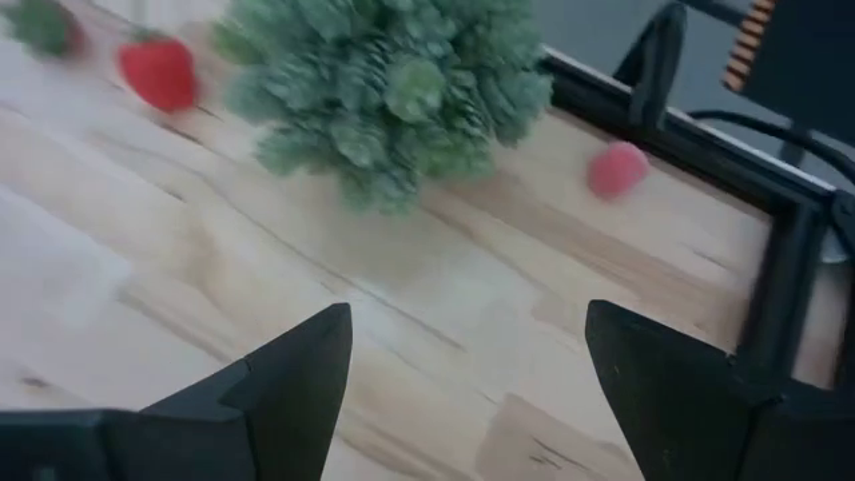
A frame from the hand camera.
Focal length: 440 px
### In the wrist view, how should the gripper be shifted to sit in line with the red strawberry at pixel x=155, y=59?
Left: 17.2 cm; up: 6.8 cm

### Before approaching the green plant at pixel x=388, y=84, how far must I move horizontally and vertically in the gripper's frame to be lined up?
Left: 2.5 cm; up: 5.4 cm

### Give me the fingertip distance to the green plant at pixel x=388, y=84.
Around 8.5 cm

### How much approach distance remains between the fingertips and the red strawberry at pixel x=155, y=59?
Around 17.8 cm

